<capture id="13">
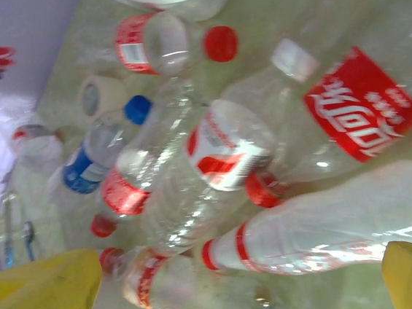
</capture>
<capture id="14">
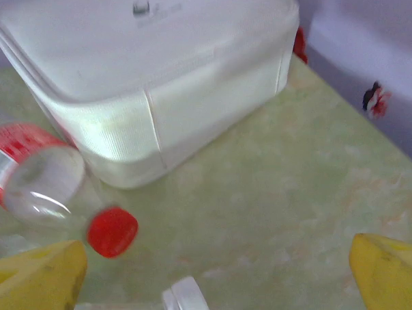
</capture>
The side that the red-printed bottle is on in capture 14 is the left.
